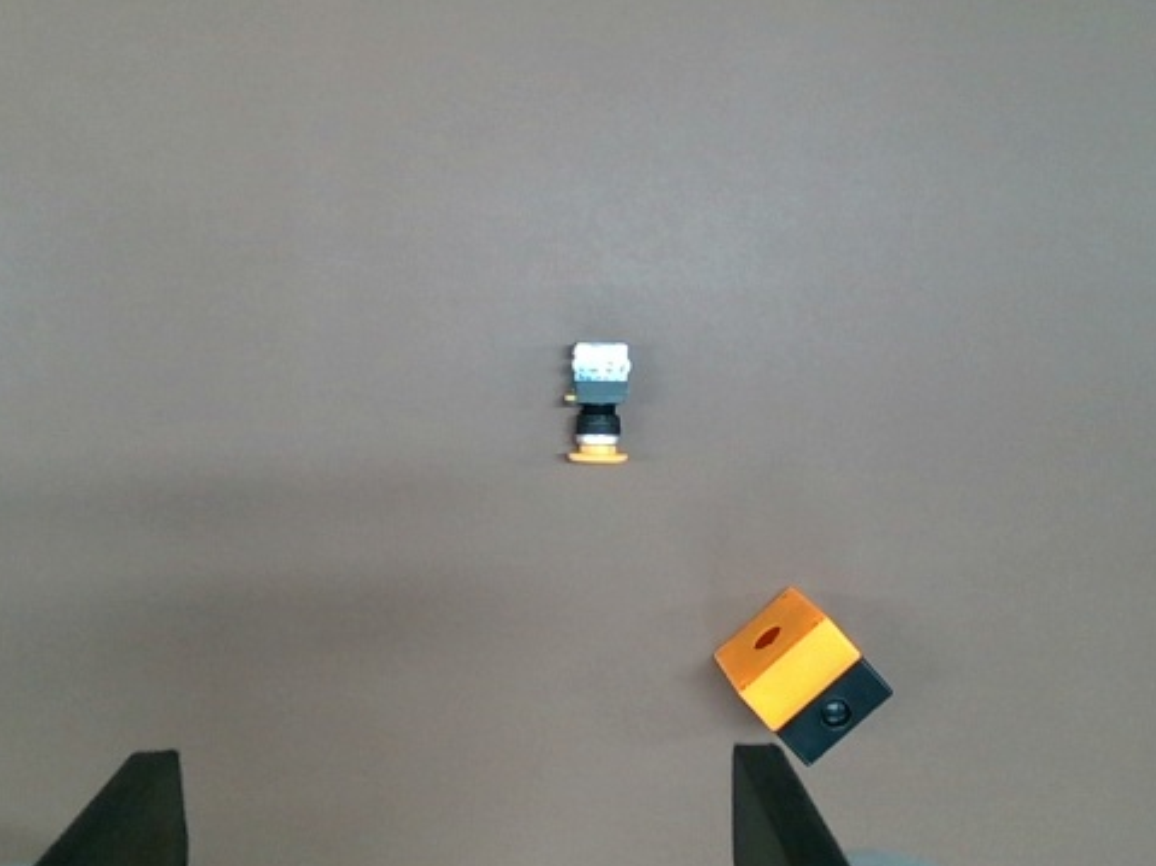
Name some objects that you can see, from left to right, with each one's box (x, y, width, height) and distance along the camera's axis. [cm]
- small toy figure: [567, 340, 65, 126]; 59.6 cm
- orange and black block: [714, 589, 177, 176]; 56.3 cm

